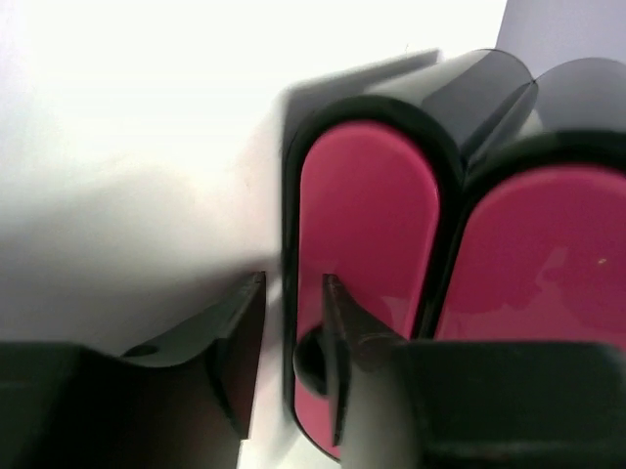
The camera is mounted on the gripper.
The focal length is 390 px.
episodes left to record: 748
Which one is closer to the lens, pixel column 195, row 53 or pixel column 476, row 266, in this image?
pixel column 195, row 53

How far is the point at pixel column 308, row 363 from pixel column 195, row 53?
119 mm

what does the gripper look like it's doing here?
It seems to be reaching for or grasping one of the rounded pink objects.

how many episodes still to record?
748 episodes

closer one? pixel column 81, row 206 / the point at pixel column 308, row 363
pixel column 81, row 206

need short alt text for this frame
Dark gripper fingers close to two pink-faced objects with black rims.

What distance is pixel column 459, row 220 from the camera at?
115 mm

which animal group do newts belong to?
Newts are amphibians.

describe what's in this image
A close-up from a gripper camera shows dark gripper fingers in front of two rounded, glossy objects on a white surface.

